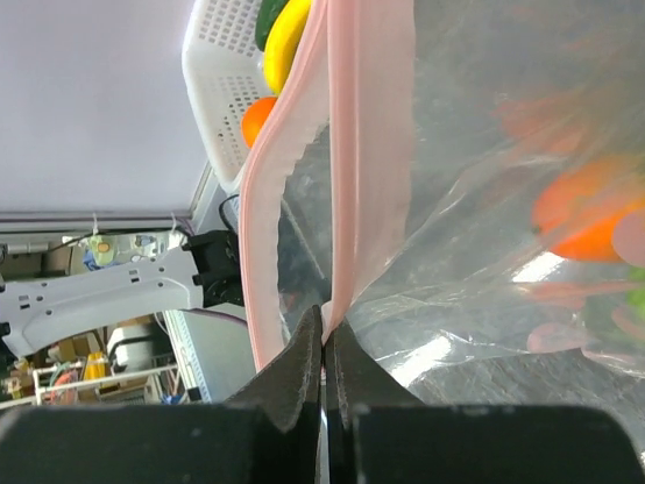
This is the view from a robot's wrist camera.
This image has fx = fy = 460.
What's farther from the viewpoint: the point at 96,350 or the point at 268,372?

the point at 96,350

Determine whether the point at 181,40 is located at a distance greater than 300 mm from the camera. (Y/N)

Y

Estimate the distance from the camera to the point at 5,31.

550 mm

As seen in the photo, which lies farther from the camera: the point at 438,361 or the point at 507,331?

the point at 438,361

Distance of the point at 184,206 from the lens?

920 mm

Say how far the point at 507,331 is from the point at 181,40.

570 mm

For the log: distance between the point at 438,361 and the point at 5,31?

619 mm

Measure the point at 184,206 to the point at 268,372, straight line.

875 mm

